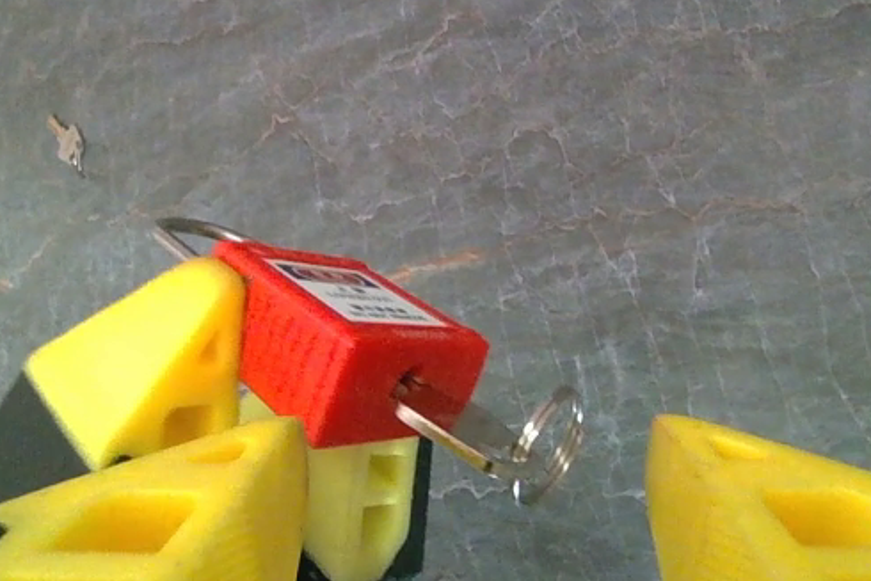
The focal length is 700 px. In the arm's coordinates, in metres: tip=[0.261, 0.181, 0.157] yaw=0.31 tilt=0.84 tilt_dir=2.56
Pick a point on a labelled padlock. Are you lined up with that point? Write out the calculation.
Labelled padlock: pixel (351, 354)
Going straight down, the gripper lands at: (745, 366)
Offset right in the image ~ -0.025 m
Offset up in the image ~ 0.011 m
Image right, in the arm's axes = (cos(yaw), sin(yaw)) = (cos(0.31), sin(0.31)) = (0.952, 0.305)
Image up, in the arm's axes = (-sin(yaw), cos(yaw)) = (-0.305, 0.952)
Move = offset right * image right + offset up * image up = -0.025 * (0.952, 0.305) + 0.011 * (-0.305, 0.952) = (-0.027, 0.003) m
Target = tip + move = (0.261, 0.181) + (-0.027, 0.003) = (0.234, 0.184) m
Distance to move = sqrt((-0.027)**2 + 0.003**2) = 0.027 m
Lined up (within 0.02 m)? 0.027 >= 0.02, so no
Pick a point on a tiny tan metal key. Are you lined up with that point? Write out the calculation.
Tiny tan metal key: pixel (70, 141)
Going straight down, the gripper lands at: (745, 366)
Offset right in the image ~ -0.400 m
Offset up in the image ~ 0.120 m
Image right, in the arm's axes = (cos(yaw), sin(yaw)) = (cos(0.31), sin(0.31)) = (0.952, 0.305)
Image up, in the arm's axes = (-sin(yaw), cos(yaw)) = (-0.305, 0.952)
Move = offset right * image right + offset up * image up = -0.400 * (0.952, 0.305) + 0.120 * (-0.305, 0.952) = (-0.417, -0.008) m
Target = tip + move = (0.261, 0.181) + (-0.417, -0.008) = (-0.156, 0.173) m
Distance to move = sqrt((-0.417)**2 + (-0.008)**2) = 0.417 m
Lined up (within 0.02 m)? 0.417 >= 0.02, so no
